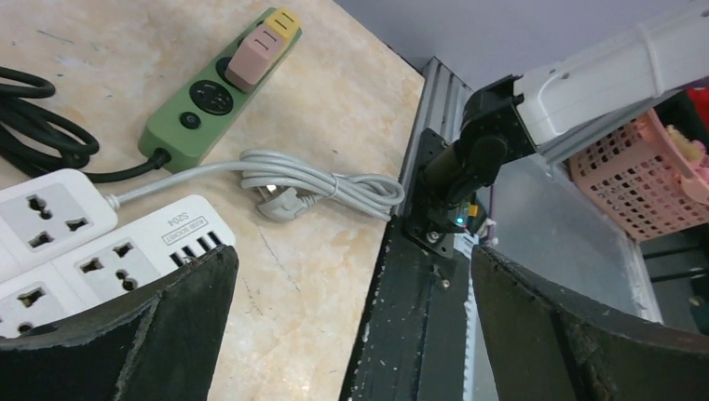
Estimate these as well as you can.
the surface at [433, 357] distance to camera ... 14.7 inches
distance camera to the surface at [151, 344] ... 3.5 inches
the surface at [471, 9] distance from lens ... 25.7 inches
lens-to-surface at [252, 54] distance ... 13.0 inches
the surface at [564, 171] z distance from camera ... 32.1 inches
the surface at [529, 61] depth (from camera) ... 27.1 inches
